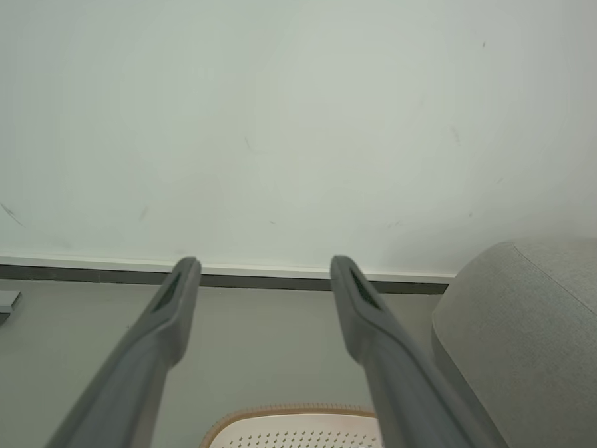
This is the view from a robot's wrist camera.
Between the basket at pixel (291, 432) and the surface at (520, 158), the nearer to the camera turns out to be the basket at pixel (291, 432).
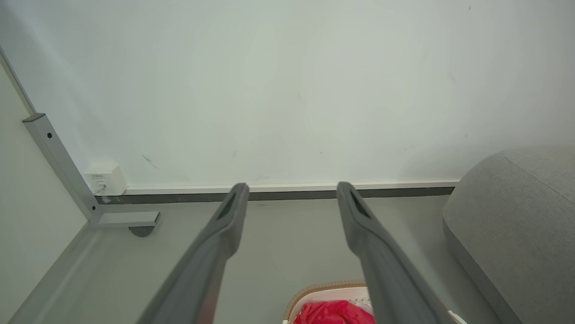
Between the clothing at pixel (334, 312) and the surface at (97, 279), the nearer to the camera turns out to be the clothing at pixel (334, 312).
